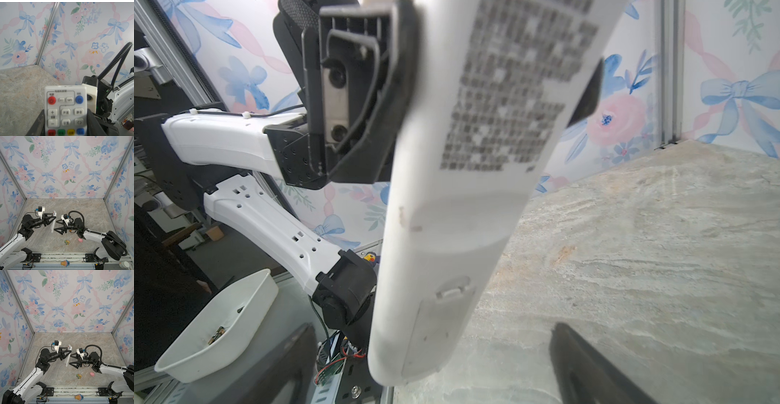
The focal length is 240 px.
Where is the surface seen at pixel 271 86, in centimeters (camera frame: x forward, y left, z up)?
(51.6, 42.6, 24.9)

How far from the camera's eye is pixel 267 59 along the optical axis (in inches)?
19.51

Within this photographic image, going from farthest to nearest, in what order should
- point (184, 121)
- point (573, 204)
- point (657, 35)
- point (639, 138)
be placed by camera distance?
point (639, 138) > point (657, 35) > point (573, 204) > point (184, 121)

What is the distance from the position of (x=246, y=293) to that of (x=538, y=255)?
74.9 cm

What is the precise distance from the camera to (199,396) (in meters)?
0.419

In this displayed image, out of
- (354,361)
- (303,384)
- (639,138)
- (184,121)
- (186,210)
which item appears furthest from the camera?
(639,138)

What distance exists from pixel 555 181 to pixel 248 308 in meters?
0.817

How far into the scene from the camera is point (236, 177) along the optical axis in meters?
0.303

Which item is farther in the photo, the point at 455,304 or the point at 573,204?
the point at 573,204

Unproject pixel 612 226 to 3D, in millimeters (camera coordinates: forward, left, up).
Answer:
(464, -272, -42)

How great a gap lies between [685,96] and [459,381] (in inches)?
29.64

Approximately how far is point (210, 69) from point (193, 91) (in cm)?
5.9

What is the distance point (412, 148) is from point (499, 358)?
13.57 inches

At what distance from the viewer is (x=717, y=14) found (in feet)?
1.681

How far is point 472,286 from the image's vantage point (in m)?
0.100

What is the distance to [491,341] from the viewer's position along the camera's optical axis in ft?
1.153

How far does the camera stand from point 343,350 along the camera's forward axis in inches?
15.70

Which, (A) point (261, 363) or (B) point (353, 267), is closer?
(A) point (261, 363)

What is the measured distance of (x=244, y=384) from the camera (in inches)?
2.41

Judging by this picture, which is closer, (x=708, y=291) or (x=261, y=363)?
(x=261, y=363)

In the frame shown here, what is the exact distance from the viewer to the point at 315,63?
0.089 meters

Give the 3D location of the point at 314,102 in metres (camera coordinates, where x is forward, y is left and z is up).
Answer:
(0.093, 0.058, 0.038)

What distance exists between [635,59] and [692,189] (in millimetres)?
322
